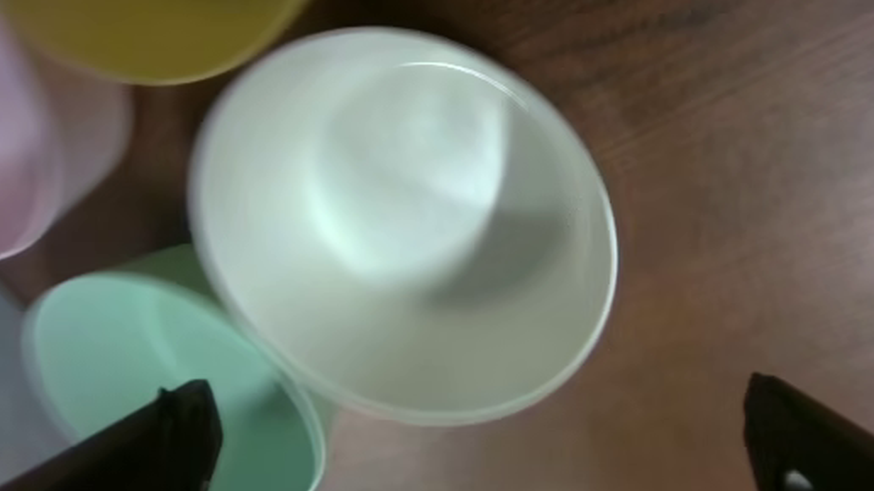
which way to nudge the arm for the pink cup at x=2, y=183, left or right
Left
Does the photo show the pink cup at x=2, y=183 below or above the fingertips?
Above
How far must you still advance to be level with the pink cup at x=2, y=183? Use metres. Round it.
0.14 m
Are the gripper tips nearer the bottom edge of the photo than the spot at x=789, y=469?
No
